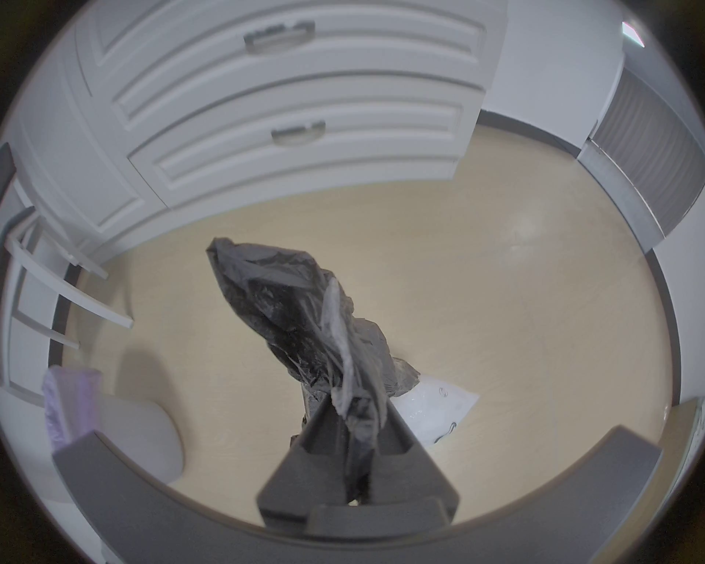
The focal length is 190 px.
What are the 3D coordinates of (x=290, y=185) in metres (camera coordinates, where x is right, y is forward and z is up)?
(-0.155, 0.431, 0.242)

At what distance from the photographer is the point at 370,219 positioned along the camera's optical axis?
0.413 metres

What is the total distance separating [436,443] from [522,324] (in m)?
0.275

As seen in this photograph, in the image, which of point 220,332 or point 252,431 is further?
point 220,332

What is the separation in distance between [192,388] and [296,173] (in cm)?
50.9

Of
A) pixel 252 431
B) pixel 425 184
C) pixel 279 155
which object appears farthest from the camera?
pixel 425 184

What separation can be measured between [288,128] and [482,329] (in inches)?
20.83

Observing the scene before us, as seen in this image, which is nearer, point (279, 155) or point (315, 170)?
point (279, 155)

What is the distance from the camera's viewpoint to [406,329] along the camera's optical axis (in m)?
0.307

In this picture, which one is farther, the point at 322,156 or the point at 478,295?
the point at 322,156

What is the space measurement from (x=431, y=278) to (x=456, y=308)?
7.3 cm

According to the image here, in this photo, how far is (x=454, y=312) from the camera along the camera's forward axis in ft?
1.035

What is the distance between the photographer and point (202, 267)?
0.377 m

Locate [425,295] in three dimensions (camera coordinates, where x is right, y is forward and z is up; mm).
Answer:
(133, 331, -23)

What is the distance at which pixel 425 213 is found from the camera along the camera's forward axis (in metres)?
0.419

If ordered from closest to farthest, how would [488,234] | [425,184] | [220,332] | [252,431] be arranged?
[252,431] < [220,332] < [488,234] < [425,184]

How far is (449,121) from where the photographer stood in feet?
1.029

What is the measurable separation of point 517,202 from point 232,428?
2.942 feet

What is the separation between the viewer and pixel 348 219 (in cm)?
41.5

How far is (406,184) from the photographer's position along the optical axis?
0.467m

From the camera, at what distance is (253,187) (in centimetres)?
40.9

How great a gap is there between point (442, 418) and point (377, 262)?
0.288 meters

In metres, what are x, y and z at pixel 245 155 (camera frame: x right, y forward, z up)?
(-0.229, 0.328, 0.272)
